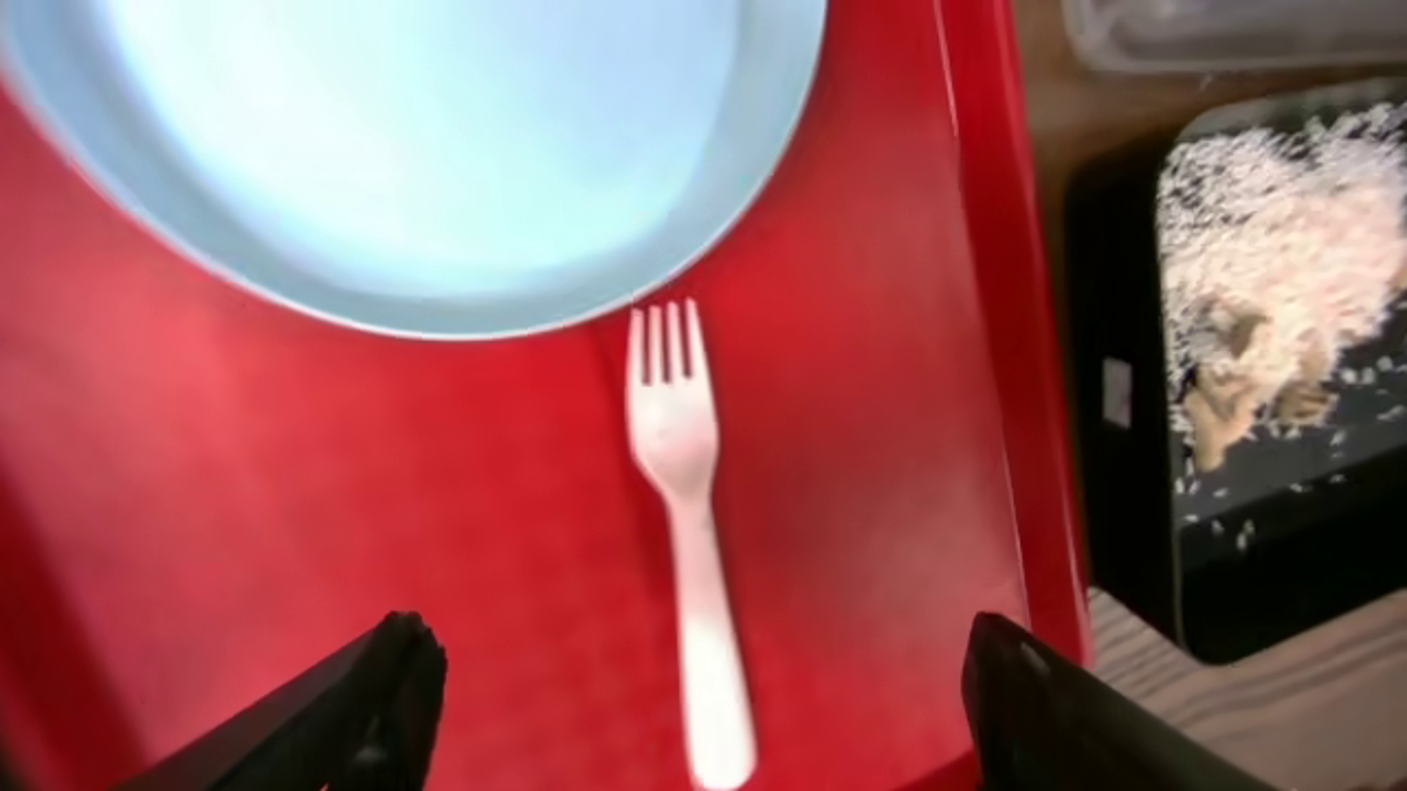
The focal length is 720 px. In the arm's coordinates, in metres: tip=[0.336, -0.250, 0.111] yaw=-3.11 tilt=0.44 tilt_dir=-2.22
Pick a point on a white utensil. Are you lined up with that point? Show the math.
White utensil: at (671, 416)
Spot straight below the gripper: (587, 466)
Gap right in the picture: about 0.023 m
Gap up in the picture: about 0.015 m
Picture right, in the arm's axes = (cos(yaw), sin(yaw)) = (cos(-3.11), sin(-3.11)) = (-1.000, -0.032)
Picture up, in the arm's axes = (-sin(yaw), cos(yaw)) = (0.032, -1.000)
Move = gap right * picture right + gap up * picture up = 0.023 * (-1.000, -0.032) + 0.015 * (0.032, -1.000) = (-0.023, -0.016) m
New position = tip + move = (0.336, -0.250) + (-0.023, -0.016) = (0.313, -0.266) m
Distance to move = sqrt((-0.023)^2 + (-0.016)^2) = 0.028 m
Lined up (within 0.02 m)? 0.028 >= 0.02, so no
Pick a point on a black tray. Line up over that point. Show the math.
Black tray: at (1238, 567)
Spot straight below the gripper: (587, 466)
Gap right in the picture: about 0.263 m
Gap up in the picture: about -0.055 m
Picture right, in the arm's axes = (cos(yaw), sin(yaw)) = (cos(-3.11), sin(-3.11)) = (-1.000, -0.032)
Picture up, in the arm's axes = (-sin(yaw), cos(yaw)) = (0.032, -1.000)
Move = gap right * picture right + gap up * picture up = 0.263 * (-1.000, -0.032) + (-0.055) * (0.032, -1.000) = (-0.265, 0.047) m
New position = tip + move = (0.336, -0.250) + (-0.265, 0.047) = (0.071, -0.203) m
Distance to move = sqrt((-0.265)^2 + 0.047^2) = 0.269 m
Lined up to begin with (within 0.02 m)? 0.269 >= 0.02, so no
